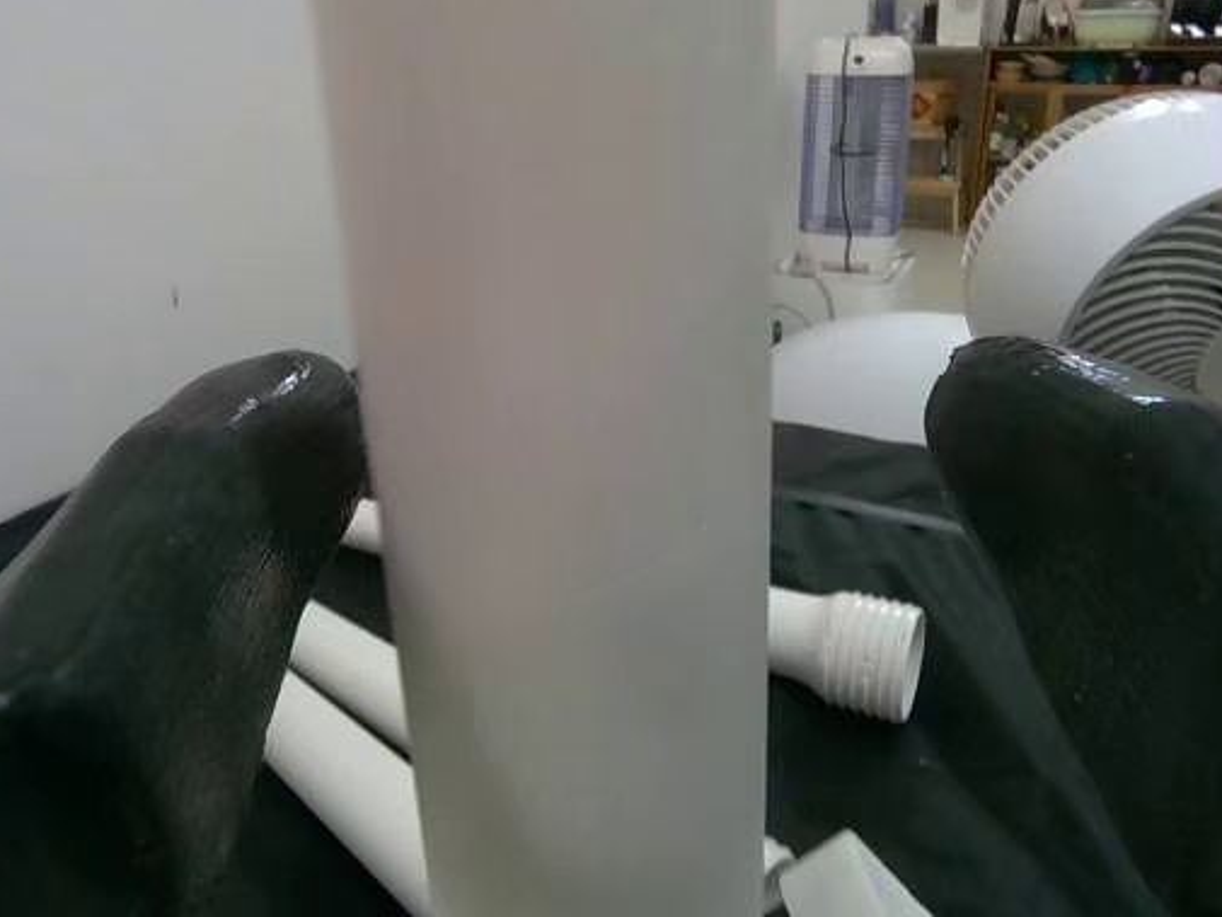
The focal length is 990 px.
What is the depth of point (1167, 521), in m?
0.066
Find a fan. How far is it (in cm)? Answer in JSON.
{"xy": [1157, 240], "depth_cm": 47.9}
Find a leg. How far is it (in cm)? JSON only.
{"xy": [552, 364], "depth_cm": 7.4}
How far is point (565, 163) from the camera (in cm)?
7.0
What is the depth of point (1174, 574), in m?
0.065
